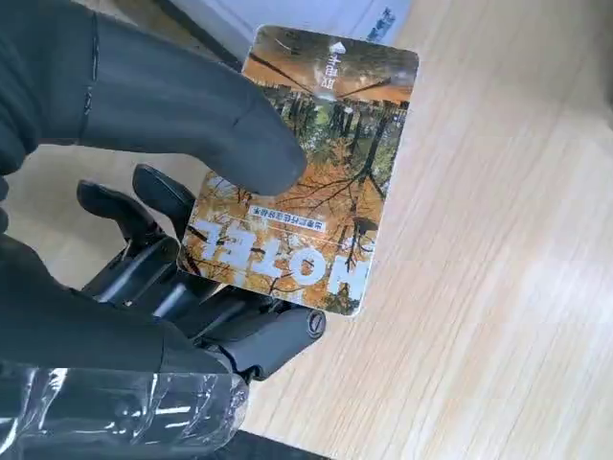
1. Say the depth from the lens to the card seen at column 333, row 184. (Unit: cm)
12.0
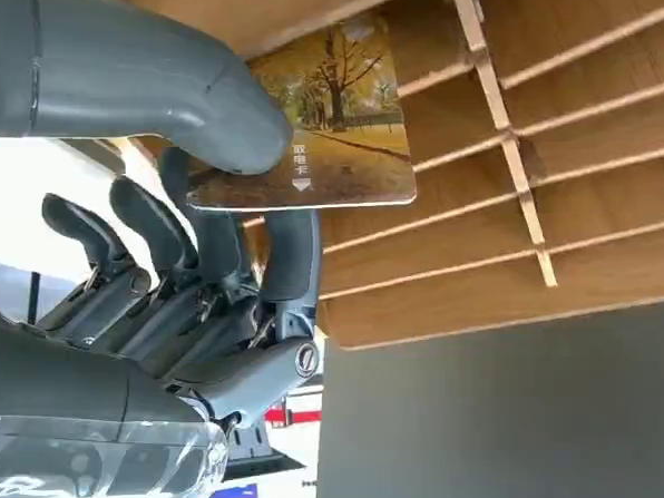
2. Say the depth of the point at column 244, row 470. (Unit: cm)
131.8
